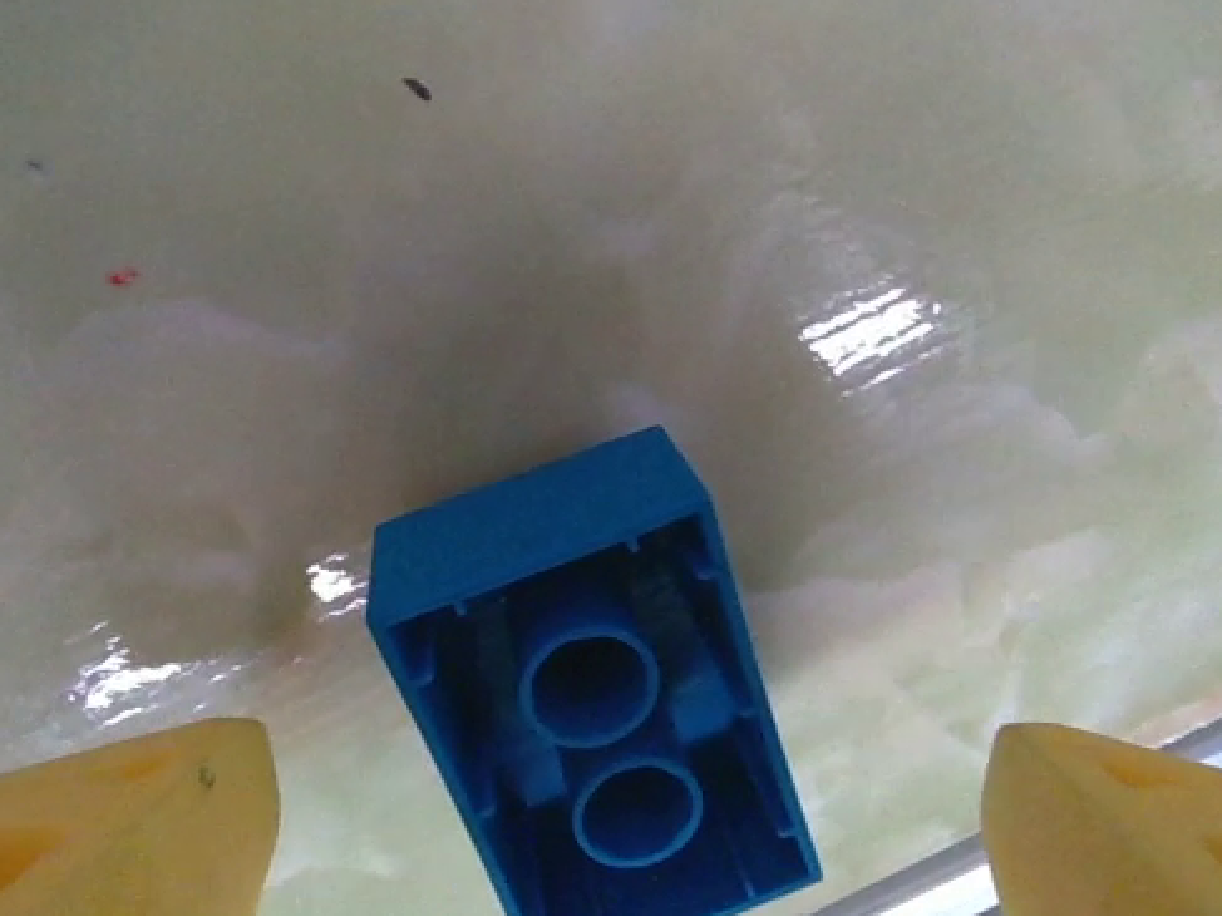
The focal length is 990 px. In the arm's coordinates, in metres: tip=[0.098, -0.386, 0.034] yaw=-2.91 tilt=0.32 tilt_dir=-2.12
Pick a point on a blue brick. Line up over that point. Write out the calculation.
Blue brick: at (558, 621)
Going straight down, the gripper lands at: (628, 707)
Gap right in the image ≈ -0.006 m
Gap up in the image ≈ 0.010 m
Image right, in the arm's axes = (cos(yaw), sin(yaw)) = (cos(-2.91), sin(-2.91)) = (-0.973, -0.230)
Image up, in the arm's axes = (-sin(yaw), cos(yaw)) = (0.230, -0.973)
Move = gap right × image right + gap up × image up = -0.006 × (-0.973, -0.230) + 0.010 × (0.230, -0.973) = (0.008, -0.008) m
Target = tip + move = (0.098, -0.386) + (0.008, -0.008) = (0.106, -0.394) m
Distance to move = √(0.008² + (-0.008)²) = 0.011 m
Lined up before the move (within 0.02 m)? 0.011 < 0.02, so yes
